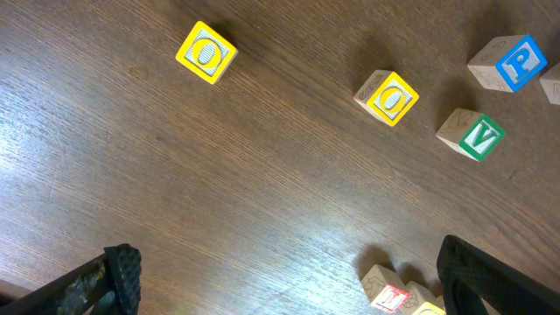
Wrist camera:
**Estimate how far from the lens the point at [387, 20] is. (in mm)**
222 mm

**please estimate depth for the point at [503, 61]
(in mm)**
209 mm

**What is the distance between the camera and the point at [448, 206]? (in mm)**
284 mm

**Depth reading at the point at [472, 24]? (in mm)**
228 mm

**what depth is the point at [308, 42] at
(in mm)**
222 mm

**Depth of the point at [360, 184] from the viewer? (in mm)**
267 mm

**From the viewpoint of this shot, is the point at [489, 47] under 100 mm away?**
No

